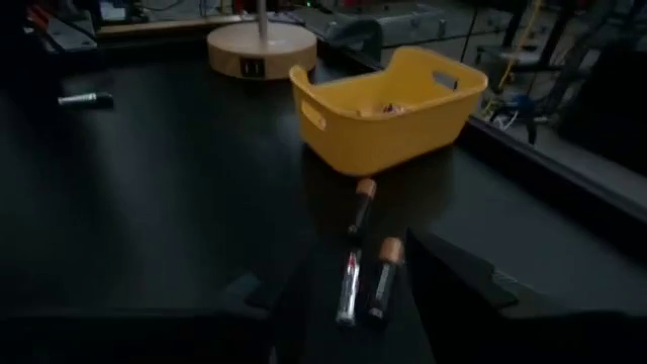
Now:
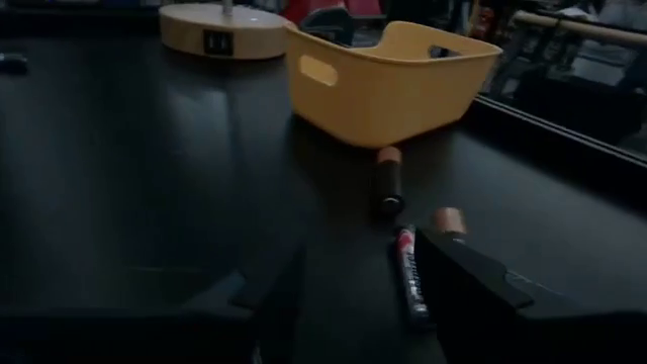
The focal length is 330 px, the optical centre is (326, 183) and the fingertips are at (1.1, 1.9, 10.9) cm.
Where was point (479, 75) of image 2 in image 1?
[465, 108]
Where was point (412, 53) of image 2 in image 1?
[416, 79]
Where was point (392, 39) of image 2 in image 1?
[397, 67]
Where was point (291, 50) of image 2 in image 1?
[296, 92]
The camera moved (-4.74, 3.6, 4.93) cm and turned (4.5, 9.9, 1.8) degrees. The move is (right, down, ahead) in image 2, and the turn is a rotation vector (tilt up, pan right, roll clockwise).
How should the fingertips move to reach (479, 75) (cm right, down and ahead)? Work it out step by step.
In image 1: (465, 108)
Lens distortion: small
Corrected for the turn = (465, 108) rotated by (-4.5, -9.9, -1.8) degrees = (399, 135)
Disparity in x = 399 - 479 = -80 px
Pixels from centre = 399 - 326 = 73 px
Depth = (focal length * move right - pixels from centre * move ahead) / disparity = (330 * (-4.74) - 73 * 4.93) / (-80) = (-1564.2 - 359.89) / (-80) = -1924.09 / (-80) = 24.1 cm
Right of the camera ~ 11.2 cm
Down from the camera ~ -8.0 cm
Offset = (right, down, depth) - fingertips = (11.2, -8.0, 24.1) - (1.1, 1.9, 10.9) = (10.1, -9.9, 13.2) cm
Between the fingers? no
